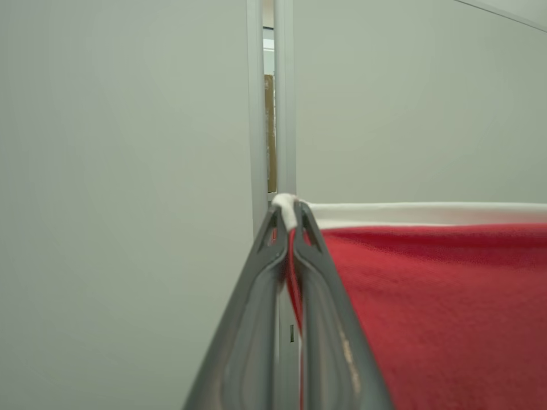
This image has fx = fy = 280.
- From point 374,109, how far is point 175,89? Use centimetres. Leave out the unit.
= 40
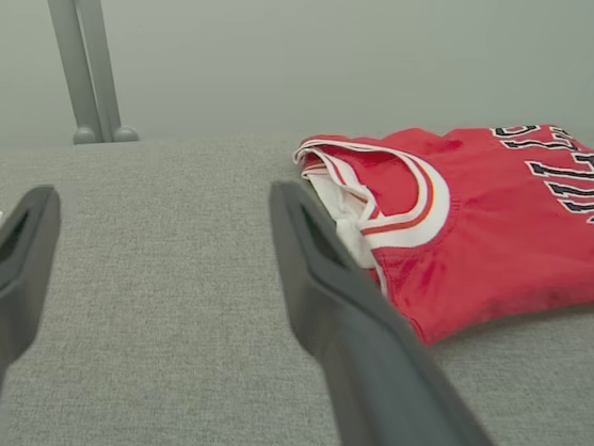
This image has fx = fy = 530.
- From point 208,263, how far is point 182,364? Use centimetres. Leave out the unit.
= 8
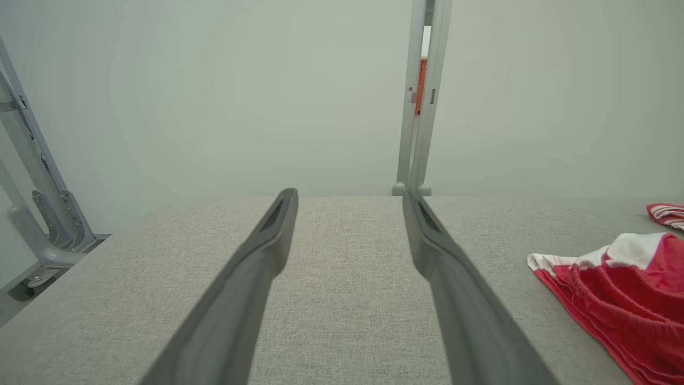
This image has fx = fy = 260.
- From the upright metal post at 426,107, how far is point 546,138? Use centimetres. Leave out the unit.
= 34
